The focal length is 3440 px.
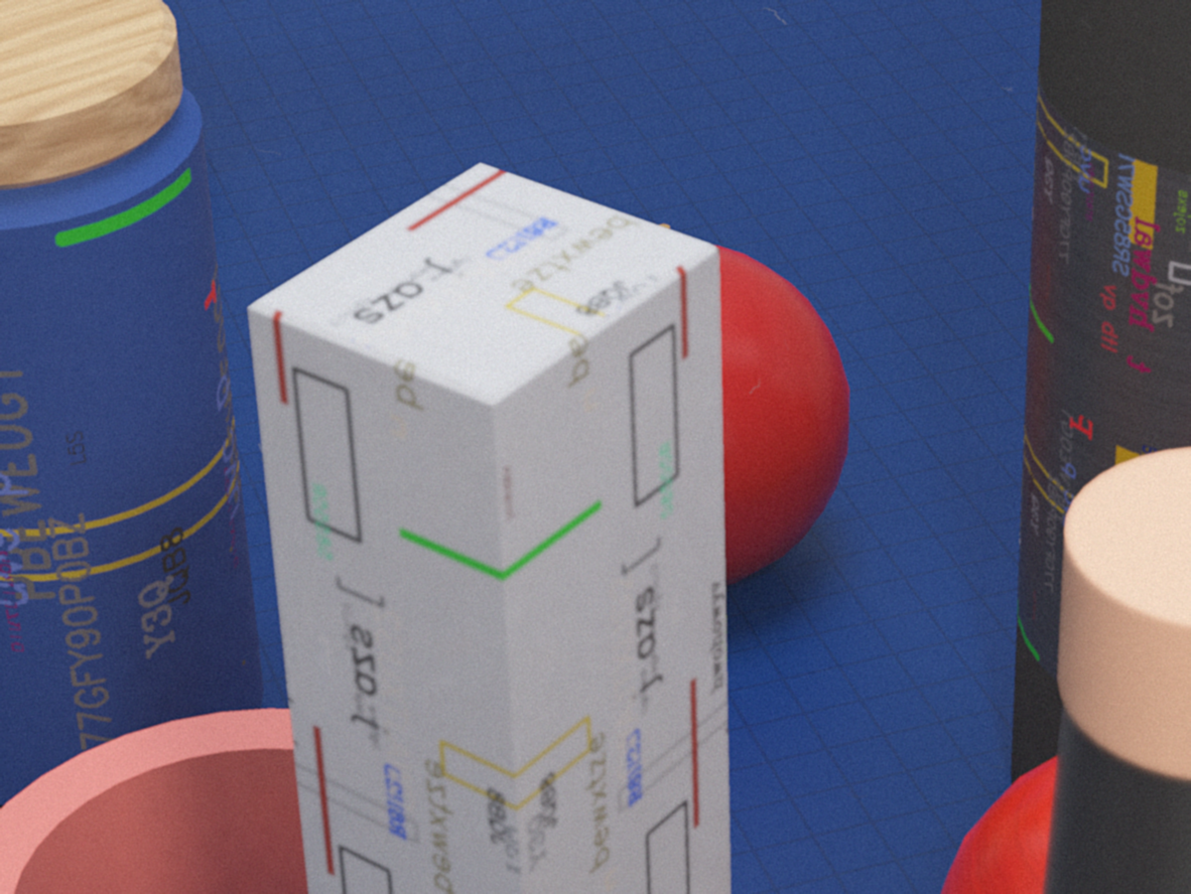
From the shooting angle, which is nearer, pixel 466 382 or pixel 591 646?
pixel 466 382

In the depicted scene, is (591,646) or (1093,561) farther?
(591,646)

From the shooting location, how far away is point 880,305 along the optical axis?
805 millimetres

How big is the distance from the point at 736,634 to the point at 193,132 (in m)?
0.165

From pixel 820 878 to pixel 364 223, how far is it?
0.270m

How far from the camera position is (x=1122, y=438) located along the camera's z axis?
1.890ft

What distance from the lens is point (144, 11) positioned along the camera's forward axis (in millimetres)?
603

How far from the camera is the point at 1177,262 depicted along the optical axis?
552 millimetres

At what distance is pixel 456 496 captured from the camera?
1.317 feet

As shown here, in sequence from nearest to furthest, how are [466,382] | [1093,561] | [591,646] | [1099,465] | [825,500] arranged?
[1093,561] < [466,382] < [591,646] < [1099,465] < [825,500]

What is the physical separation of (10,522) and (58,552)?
0.010 meters

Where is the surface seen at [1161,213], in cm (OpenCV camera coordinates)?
(9.0, -3.7, 54.9)

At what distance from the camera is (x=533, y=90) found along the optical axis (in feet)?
2.962

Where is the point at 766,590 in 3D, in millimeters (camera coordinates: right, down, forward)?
(35, 30, 711)

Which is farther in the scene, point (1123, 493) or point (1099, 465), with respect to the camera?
point (1099, 465)

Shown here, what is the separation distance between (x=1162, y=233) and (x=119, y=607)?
0.203 meters

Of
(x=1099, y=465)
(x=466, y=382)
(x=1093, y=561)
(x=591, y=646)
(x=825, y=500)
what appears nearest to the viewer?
(x=1093, y=561)

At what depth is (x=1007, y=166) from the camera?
85.9 centimetres

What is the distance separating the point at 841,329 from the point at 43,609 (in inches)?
9.48

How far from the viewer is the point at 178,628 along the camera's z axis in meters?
0.636

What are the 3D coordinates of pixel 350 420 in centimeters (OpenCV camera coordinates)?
(-2.9, -0.3, 40.8)

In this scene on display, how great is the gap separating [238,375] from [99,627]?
6.66 inches

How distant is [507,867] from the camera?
0.429 metres
